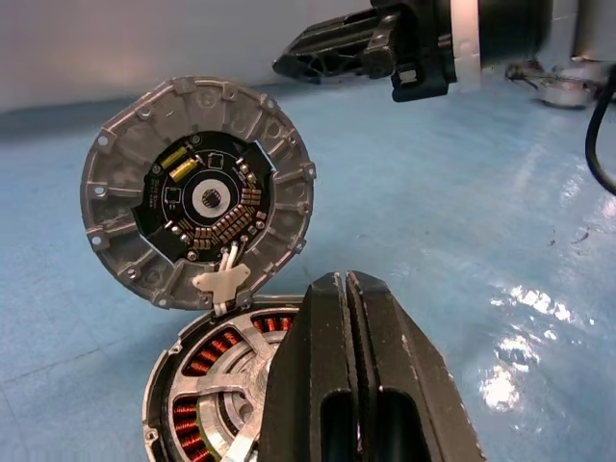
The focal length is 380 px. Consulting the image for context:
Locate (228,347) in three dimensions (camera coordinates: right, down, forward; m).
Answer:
(-0.033, 0.046, 0.155)

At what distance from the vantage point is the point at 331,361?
2.61 inches

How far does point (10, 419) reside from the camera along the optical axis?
0.16m

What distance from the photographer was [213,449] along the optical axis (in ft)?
0.42

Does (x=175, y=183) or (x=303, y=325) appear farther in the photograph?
(x=175, y=183)

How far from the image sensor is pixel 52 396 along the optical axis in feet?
0.56

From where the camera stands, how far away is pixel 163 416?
0.14 meters

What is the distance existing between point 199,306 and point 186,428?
0.161 ft

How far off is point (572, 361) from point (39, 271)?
0.32 metres

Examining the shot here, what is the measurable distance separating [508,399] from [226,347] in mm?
143

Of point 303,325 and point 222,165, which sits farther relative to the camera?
point 222,165

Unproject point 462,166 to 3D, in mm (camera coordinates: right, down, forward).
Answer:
(173, -78, 423)

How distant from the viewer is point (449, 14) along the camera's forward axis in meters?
0.17

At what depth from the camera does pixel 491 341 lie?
218 mm

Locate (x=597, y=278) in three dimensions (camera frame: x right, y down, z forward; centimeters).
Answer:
(21.0, 3.1, 27.2)

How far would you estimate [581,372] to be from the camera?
0.671 ft

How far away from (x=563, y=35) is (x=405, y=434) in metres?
0.19

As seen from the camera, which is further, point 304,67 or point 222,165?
point 304,67

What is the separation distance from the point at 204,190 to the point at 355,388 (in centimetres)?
11.5

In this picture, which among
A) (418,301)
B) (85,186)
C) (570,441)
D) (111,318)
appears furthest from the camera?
(418,301)

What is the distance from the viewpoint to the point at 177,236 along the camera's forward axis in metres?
0.16

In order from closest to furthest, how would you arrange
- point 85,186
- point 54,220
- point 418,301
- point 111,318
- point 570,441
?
point 85,186 → point 570,441 → point 111,318 → point 418,301 → point 54,220

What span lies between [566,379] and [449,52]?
0.18 metres
